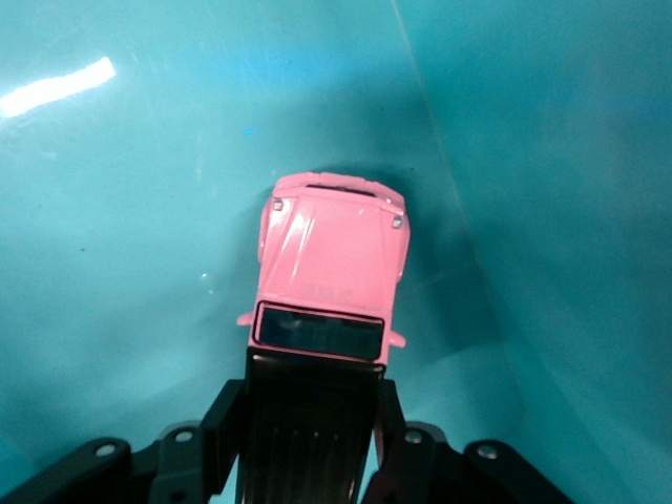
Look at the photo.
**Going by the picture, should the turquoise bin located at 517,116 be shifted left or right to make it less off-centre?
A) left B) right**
A

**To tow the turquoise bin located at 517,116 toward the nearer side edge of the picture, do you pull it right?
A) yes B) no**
A

